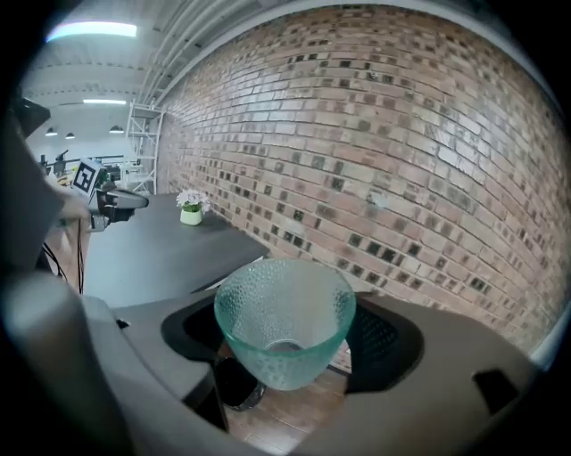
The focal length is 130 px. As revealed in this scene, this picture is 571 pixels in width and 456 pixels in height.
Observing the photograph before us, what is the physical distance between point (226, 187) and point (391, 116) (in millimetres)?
907

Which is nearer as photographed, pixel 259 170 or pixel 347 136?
pixel 347 136

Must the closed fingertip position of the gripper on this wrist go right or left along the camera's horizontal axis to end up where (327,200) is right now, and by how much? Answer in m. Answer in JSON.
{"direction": "right", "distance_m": 0.172}

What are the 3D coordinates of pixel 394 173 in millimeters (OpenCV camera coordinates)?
(373, -176, 371)

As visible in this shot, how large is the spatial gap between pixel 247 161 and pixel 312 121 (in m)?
0.389

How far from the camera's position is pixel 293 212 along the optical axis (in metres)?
0.599

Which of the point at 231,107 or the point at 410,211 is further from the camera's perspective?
the point at 231,107

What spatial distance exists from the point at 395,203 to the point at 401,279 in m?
0.300

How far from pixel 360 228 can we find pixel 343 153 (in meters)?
0.288

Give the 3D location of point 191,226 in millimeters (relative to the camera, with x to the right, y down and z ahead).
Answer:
(-546, 13, 687)

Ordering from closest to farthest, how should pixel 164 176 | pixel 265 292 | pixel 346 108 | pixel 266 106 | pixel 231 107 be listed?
1. pixel 265 292
2. pixel 346 108
3. pixel 266 106
4. pixel 231 107
5. pixel 164 176

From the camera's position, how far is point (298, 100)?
0.471 meters

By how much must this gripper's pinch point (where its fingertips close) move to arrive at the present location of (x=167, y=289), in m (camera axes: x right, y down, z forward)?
(-0.376, 0.157, 0.220)

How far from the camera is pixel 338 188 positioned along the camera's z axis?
0.483 metres

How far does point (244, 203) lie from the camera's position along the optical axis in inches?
29.53

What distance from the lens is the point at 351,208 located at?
1.559ft

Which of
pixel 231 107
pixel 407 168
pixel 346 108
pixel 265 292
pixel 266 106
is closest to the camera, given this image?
pixel 265 292

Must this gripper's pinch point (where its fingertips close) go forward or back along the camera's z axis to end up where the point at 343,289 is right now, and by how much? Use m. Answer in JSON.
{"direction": "back", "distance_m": 0.033}

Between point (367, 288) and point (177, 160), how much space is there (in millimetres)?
1959

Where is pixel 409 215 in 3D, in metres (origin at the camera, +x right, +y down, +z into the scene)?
(0.428, -0.032, 0.372)

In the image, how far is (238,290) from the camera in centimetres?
7.9

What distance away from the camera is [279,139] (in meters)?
0.558

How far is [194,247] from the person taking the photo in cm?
54.7

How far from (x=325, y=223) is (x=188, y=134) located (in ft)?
4.801

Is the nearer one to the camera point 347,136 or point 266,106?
point 347,136

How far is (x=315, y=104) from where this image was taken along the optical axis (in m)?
0.444

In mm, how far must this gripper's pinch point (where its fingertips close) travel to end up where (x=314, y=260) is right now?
520
